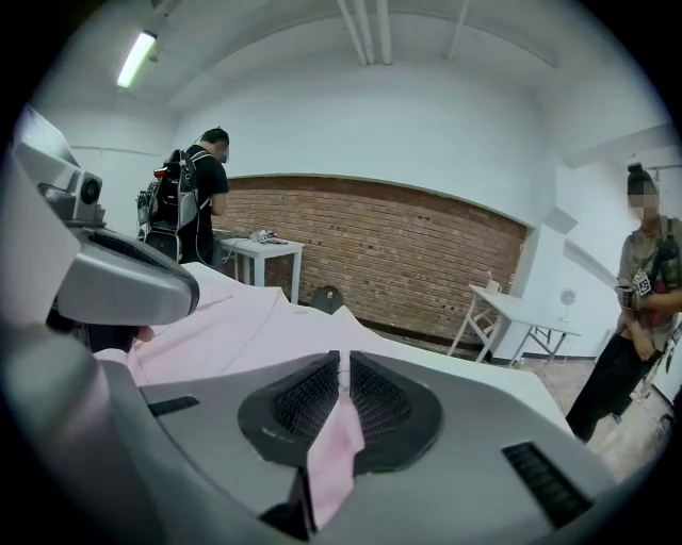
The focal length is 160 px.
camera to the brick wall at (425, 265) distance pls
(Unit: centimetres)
Depth: 136.7 centimetres.
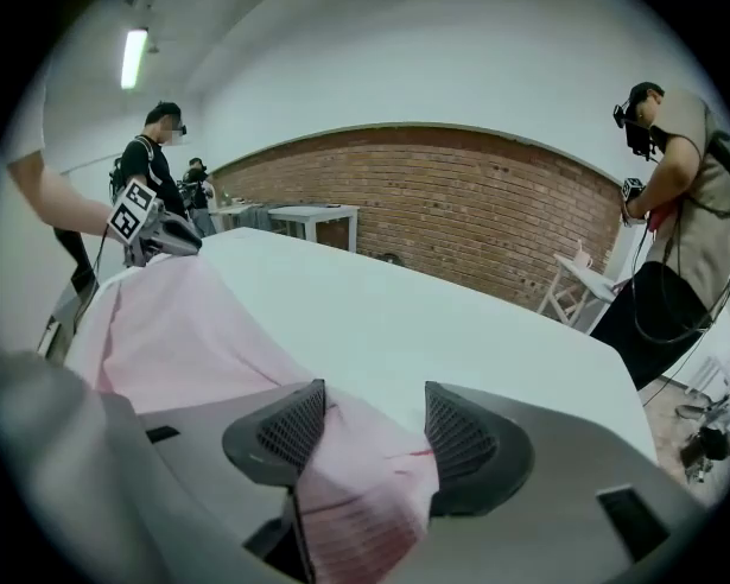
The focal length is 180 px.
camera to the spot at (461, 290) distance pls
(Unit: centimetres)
Depth: 29.0 centimetres.
